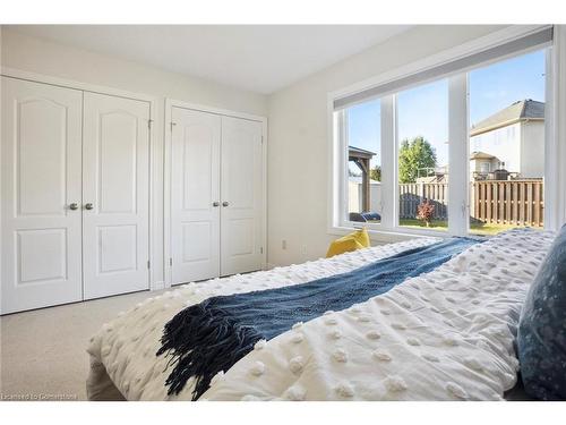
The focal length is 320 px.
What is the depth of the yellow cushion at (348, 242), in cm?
269.7
